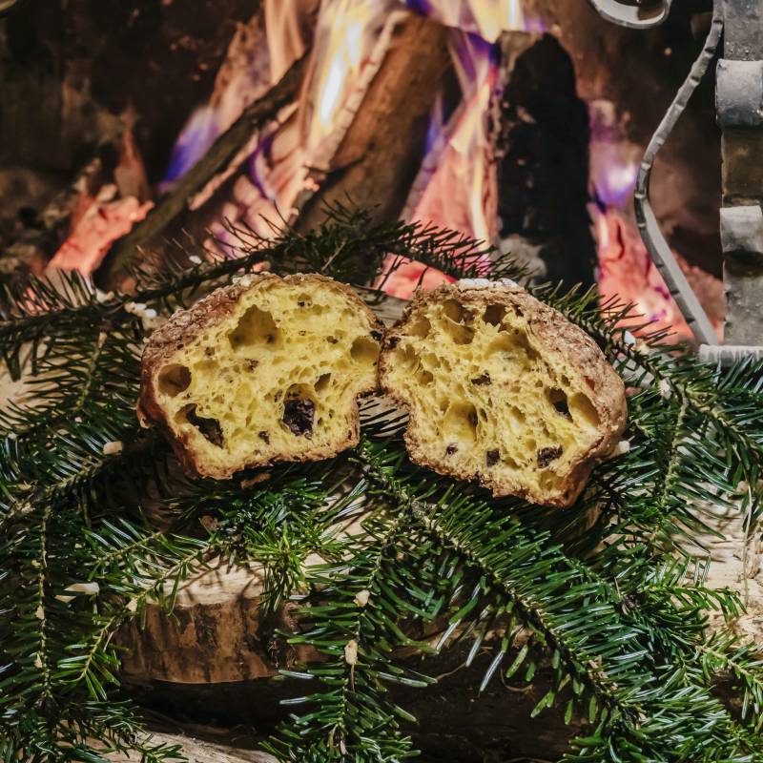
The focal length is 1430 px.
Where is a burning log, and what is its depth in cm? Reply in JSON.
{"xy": [546, 159], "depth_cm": 100.4}
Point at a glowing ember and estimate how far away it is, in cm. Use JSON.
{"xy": [98, 230], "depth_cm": 110.6}
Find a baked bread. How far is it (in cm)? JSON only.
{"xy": [502, 391], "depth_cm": 73.0}
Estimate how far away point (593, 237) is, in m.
1.01
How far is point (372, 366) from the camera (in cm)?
77.1
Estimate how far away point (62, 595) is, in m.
0.71
